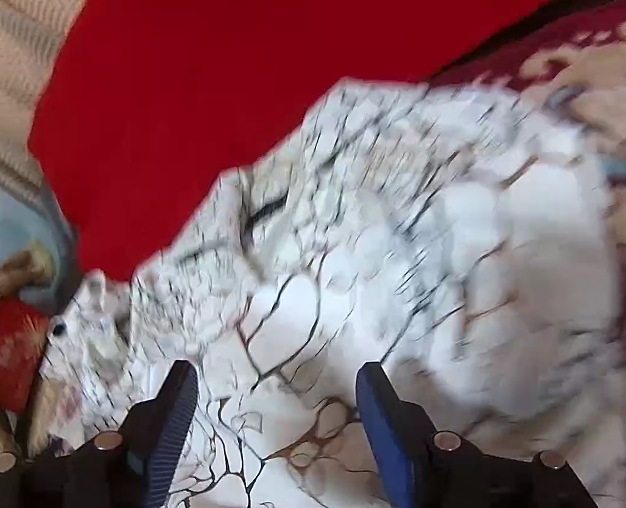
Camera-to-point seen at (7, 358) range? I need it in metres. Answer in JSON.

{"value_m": 0.725}

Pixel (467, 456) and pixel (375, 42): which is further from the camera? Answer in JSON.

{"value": "pixel (375, 42)"}

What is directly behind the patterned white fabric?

A large, plain red fabric item lies right behind it.

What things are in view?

A white cloth with dark vein-like lines, a large red fabric item, a cream ribbed fabric, a maroon and beige patterned fabric, and two gripper fingers.

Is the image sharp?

No, it is somewhat blurry, especially toward the right side.

